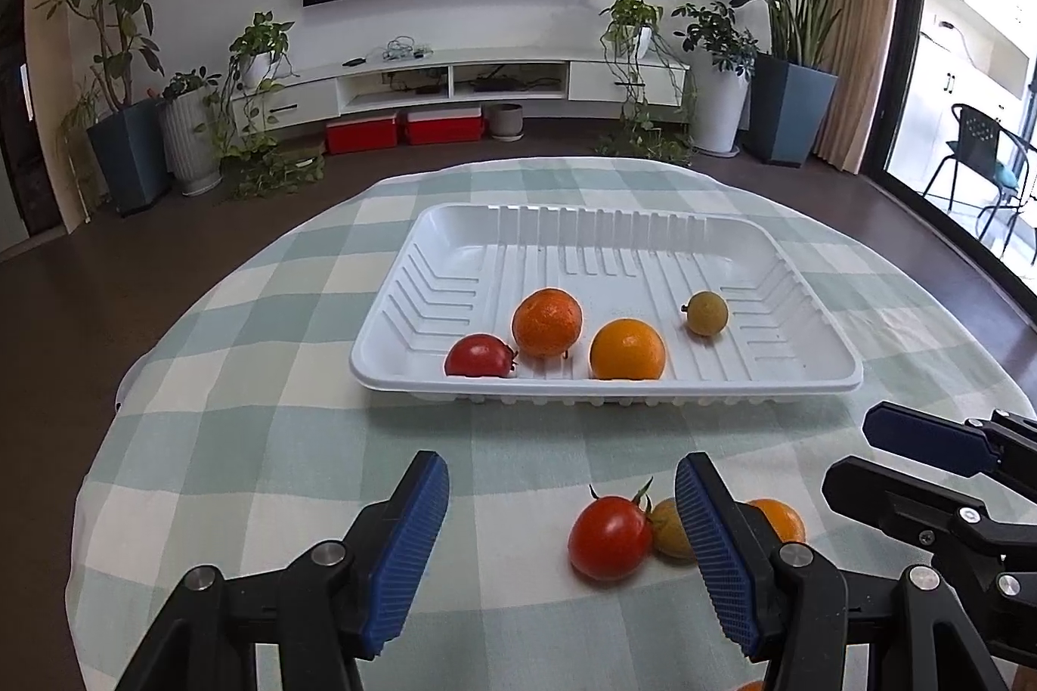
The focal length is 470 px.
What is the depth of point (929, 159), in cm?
207.2
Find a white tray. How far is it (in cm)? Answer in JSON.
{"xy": [818, 343], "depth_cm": 26.5}
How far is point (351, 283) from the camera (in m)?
0.31
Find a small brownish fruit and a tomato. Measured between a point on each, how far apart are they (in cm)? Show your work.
Small brownish fruit: pixel (706, 313), depth ≈ 27.7 cm
Tomato: pixel (479, 356), depth ≈ 22.6 cm
Gap in the image plane ≈ 13.1 cm
Depth gap = 27.7 - 22.6 = 5.1 cm
Total distance = √(gap in the image plane² + depth gap²) = √(13.1² + 5.1²) = 14.1 cm
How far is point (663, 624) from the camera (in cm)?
15.9
